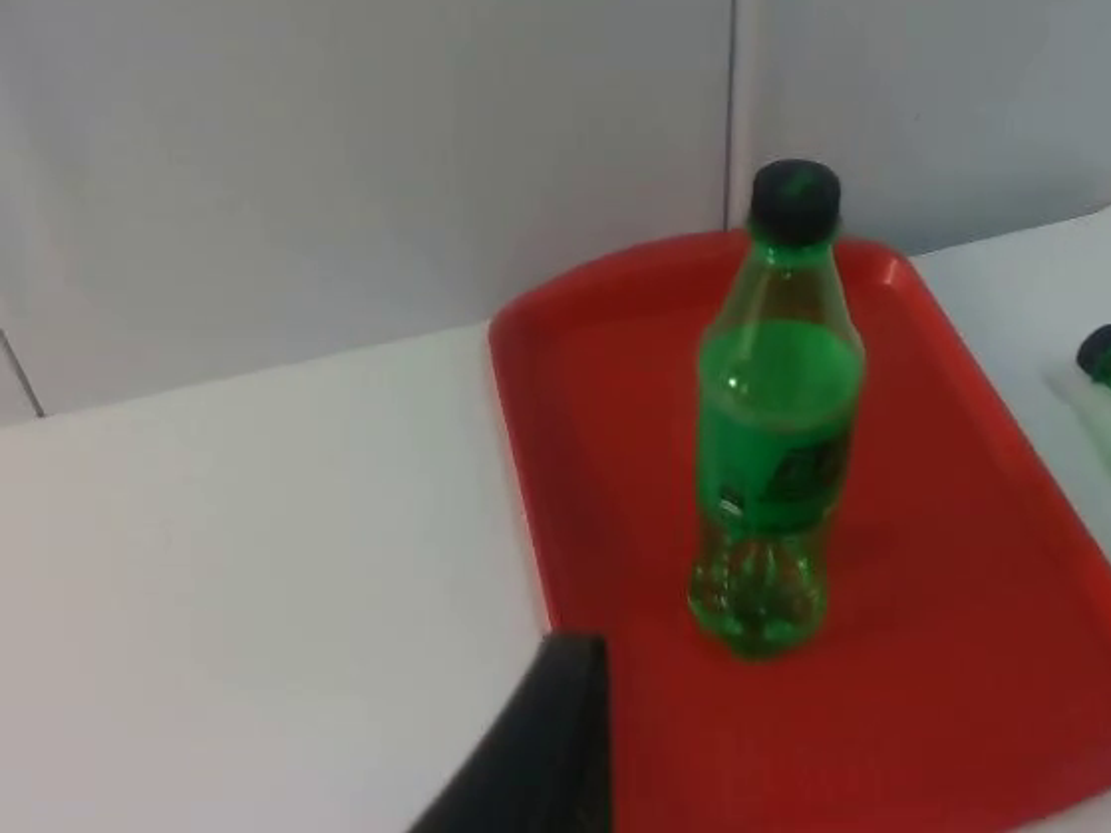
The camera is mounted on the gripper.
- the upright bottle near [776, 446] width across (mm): 57
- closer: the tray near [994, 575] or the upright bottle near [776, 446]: upright bottle
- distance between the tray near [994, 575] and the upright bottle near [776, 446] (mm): 193
